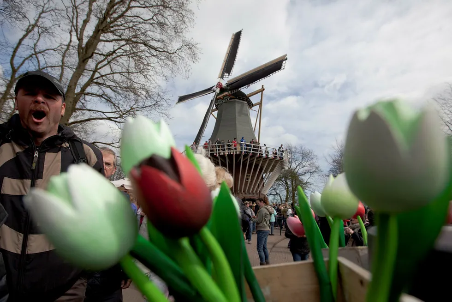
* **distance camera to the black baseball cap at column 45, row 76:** 1.3 meters.
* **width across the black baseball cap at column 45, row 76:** 0.2 meters.
